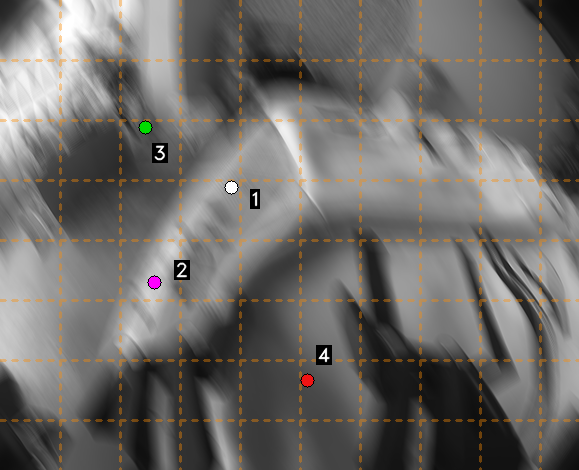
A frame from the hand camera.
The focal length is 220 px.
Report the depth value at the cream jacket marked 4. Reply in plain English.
The distance between the lens and the cream jacket marked 4 is 9.9 centimeters.
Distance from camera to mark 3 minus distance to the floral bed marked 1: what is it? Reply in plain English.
How much farther mark 3 is than the floral bed marked 1 from the camera: 94.5 centimeters.
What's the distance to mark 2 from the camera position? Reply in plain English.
In camera coordinates, mark 2 has a depth of 13.2 centimeters.
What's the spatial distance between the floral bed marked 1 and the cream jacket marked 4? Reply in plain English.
The distance from the floral bed marked 1 to the cream jacket marked 4 is 16.5 centimeters.
